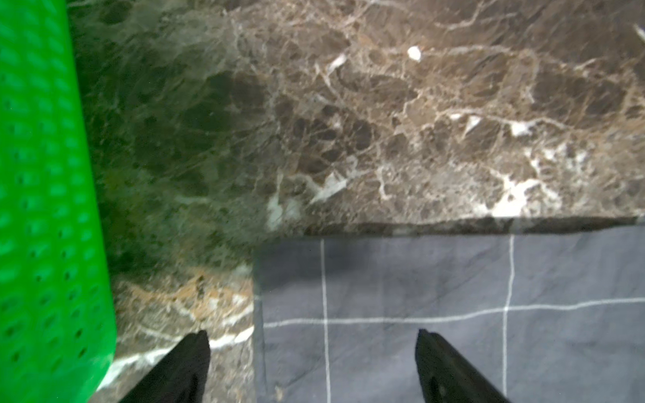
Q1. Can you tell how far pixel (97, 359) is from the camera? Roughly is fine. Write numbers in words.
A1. One hundred eleven millimetres.

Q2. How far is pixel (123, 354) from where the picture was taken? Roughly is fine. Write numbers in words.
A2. One hundred twenty-nine millimetres.

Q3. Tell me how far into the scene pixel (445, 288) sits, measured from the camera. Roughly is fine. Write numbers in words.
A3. One hundred twenty-five millimetres.

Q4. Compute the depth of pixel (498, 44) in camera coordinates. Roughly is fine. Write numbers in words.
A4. One hundred twenty millimetres.

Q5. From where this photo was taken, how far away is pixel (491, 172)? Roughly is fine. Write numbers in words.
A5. One hundred twenty-three millimetres.

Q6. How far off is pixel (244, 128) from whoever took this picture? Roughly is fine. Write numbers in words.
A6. One hundred twenty-one millimetres.

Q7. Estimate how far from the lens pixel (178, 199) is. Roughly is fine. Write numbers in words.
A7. One hundred twenty-three millimetres.

